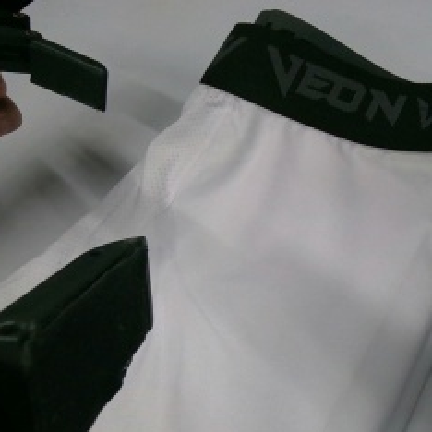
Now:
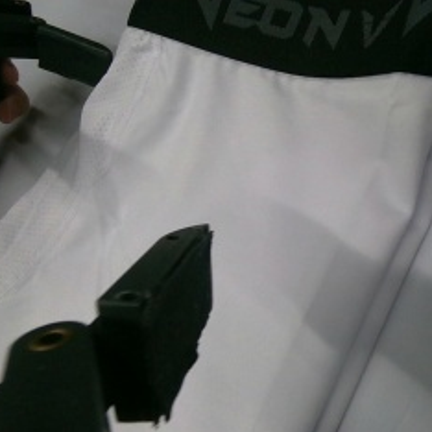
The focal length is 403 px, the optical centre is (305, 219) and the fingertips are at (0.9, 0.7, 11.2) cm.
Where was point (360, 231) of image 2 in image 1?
[413, 283]
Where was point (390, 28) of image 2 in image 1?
out of view
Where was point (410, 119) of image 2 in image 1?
out of view
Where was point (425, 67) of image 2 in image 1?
out of view
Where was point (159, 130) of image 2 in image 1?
[224, 176]
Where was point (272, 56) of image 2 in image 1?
[337, 125]
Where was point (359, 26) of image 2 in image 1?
[415, 110]
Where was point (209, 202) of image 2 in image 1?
[267, 247]
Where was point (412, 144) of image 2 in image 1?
out of view
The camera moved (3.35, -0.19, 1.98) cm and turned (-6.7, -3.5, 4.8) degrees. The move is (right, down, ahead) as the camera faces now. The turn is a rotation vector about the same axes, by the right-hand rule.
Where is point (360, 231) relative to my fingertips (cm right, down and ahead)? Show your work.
Same point in image 1: (413, 283)
Lens distortion: small
Corrected for the turn = (413, 283) rotated by (6.7, 3.5, -4.8) degrees = (442, 226)
Parallax in x = 442 - 360 = 82 px
Pixels from centre = 442 - 305 = 137 px
Depth = (focal length · move right - pixels from centre · move ahead) / parallax = (403 · 3.35 - 137 · 1.98) / 82 = (1350.05 - 271.26) / 82 = 1078.79 / 82 = 13.2 cm
Right of the camera = (x - centre x) · depth / focal length = (360 - 305) · 13.2 / 403 = 1.8 cm
Down from the camera = (y - centre y) · depth / focal length = (231 - 219) · 13.2 / 403 = 0.4 cm
From the fingertips = (right, down, depth) - fingertips = (1.8, 0.4, 13.2) - (0.9, 0.7, 11.2) = (0.9, -0.3, 2.0) cm
Is that point where the fingertips would close? no
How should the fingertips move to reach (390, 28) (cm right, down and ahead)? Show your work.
Same point in image 1: out of view, so can't triangulate
Depth by eye ≈ 13.1 cm
Right of the camera = (x - centre x) · depth / focal length = (390 - 305) · 13.1 / 403 = 2.8 cm
Down from the camera = (y - centre y) · depth / focal length = (28 - 219) · 13.1 / 403 = -6.2 cm
From the fingertips = (right, down, depth) - fingertips = (2.8, -6.2, 13.1) - (0.9, 0.7, 11.2) = (1.9, -6.9, 1.9) cm
Is that point where the fingertips would close? no
